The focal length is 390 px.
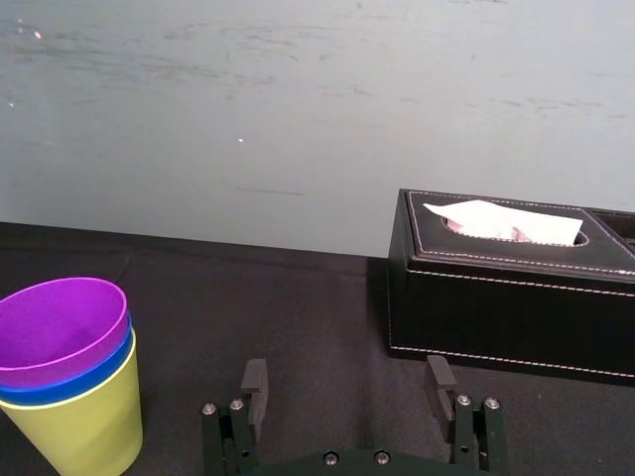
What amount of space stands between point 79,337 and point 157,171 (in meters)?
0.54

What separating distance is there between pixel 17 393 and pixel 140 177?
2.006ft

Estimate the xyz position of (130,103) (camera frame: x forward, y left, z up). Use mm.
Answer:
(644, 317, 234)

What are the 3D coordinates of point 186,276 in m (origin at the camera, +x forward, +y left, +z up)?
(0.390, 0.135, -0.032)

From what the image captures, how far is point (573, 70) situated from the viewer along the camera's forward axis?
0.55 meters

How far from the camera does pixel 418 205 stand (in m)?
0.34

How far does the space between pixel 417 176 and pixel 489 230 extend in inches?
14.15

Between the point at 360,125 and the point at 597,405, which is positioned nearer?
the point at 597,405

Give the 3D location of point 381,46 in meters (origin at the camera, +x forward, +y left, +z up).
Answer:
(0.560, -0.087, 0.286)

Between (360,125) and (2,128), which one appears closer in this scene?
(360,125)

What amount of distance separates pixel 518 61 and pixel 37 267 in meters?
0.65

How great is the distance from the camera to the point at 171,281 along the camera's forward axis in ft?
1.25

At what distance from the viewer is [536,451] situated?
0.25 meters

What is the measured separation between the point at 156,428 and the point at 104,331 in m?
0.08

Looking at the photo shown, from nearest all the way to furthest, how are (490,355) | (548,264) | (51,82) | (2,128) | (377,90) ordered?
(548,264) < (490,355) < (377,90) < (51,82) < (2,128)

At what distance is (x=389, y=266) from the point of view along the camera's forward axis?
0.40m

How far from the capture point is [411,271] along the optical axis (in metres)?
0.27

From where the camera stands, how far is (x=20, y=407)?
0.17m

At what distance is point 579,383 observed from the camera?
30.3cm

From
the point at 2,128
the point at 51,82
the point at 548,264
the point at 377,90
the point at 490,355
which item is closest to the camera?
the point at 548,264

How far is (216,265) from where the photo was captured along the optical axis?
0.41 meters

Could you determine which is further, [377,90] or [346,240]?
[346,240]

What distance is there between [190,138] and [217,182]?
88mm
